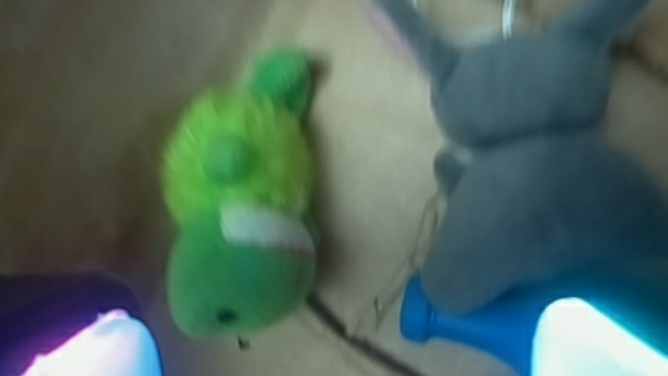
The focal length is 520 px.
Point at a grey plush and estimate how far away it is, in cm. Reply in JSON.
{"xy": [547, 200], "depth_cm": 10.5}
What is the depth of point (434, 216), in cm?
14.6
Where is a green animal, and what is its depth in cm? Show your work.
Position in the image: (236, 169)
Edges: (235, 91), (243, 334)
Apparent size = sqrt((243 - 235)^2 + (334 - 91)^2) = 243 px
Real size: about 6.0 cm
Distance = focal length * real size / apparent size = 520 * 6.0 / 243 = 12.8 cm
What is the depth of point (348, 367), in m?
0.145
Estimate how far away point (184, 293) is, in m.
0.117
